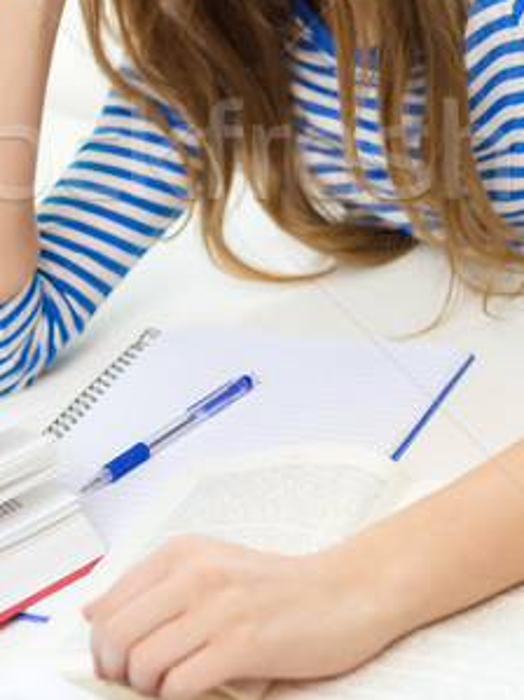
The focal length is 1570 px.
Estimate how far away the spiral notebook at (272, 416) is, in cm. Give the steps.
Opposite edges: (60, 473), (466, 351)
Physical size across the line of sight ~ 26.9 cm
Apparent size = sqrt((466 - 60)**2 + (473 - 351)**2) = 424 px
Distance = focal length * physical size / apparent size = 1570 * 26.9 / 424 = 99.6 cm
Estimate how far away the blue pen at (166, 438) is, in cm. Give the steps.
Opposite edges: (80, 493), (253, 376)
Physical size across the line of sight ~ 13.0 cm
Apparent size = sqrt((253 - 80)**2 + (493 - 376)**2) = 209 px
Distance = focal length * physical size / apparent size = 1570 * 13.0 / 209 = 97.7 cm
